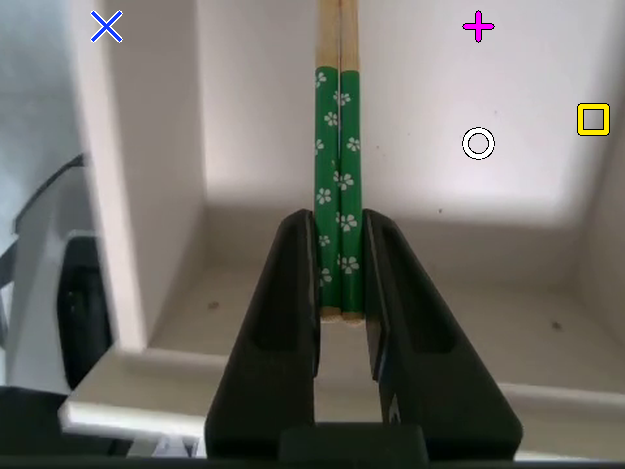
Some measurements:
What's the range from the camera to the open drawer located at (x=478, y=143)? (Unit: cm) 34.2
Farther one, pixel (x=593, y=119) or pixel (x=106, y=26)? pixel (x=593, y=119)
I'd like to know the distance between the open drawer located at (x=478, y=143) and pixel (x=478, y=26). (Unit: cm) 8.5
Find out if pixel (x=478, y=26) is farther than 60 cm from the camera no
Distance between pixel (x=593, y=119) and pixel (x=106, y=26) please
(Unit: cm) 33.7
